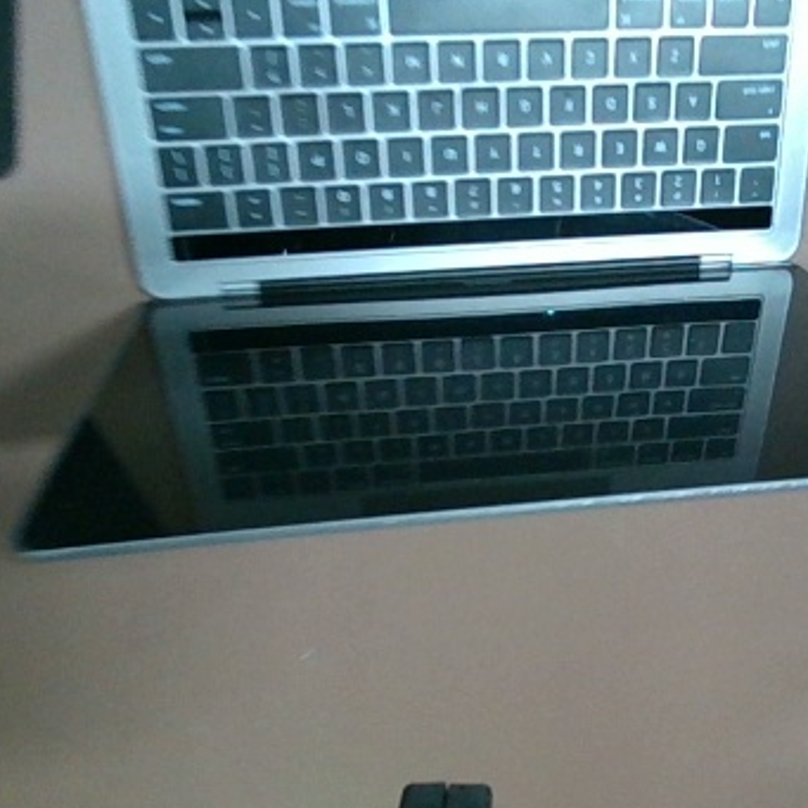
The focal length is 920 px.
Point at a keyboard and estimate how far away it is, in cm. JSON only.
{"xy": [351, 112], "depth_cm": 37.9}
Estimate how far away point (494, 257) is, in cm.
41.7
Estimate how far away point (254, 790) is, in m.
0.53
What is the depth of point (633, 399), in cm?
31.2
